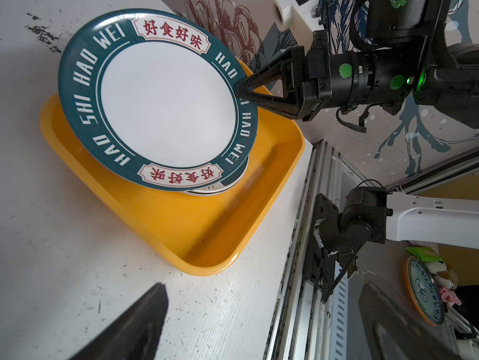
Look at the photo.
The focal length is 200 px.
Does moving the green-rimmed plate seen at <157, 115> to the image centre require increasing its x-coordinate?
yes
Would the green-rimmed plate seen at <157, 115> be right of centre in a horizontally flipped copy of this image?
yes
